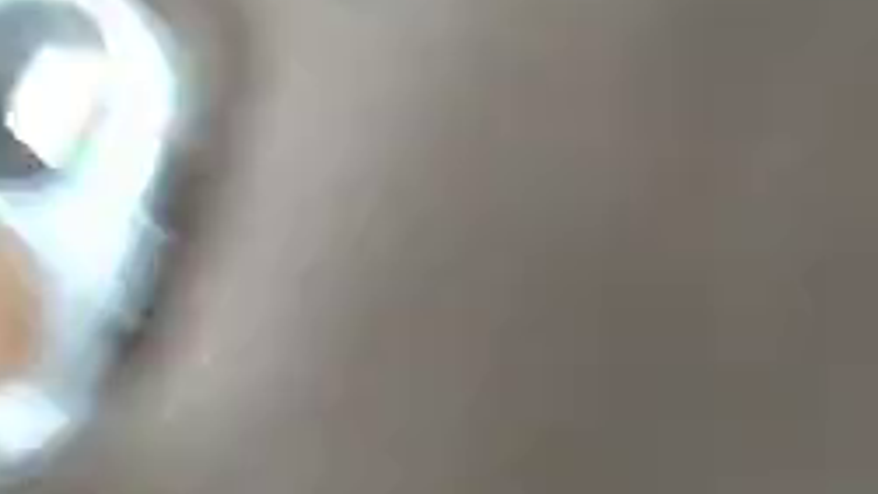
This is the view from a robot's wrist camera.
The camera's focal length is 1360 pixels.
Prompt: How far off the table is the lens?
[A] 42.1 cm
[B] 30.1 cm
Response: [B]

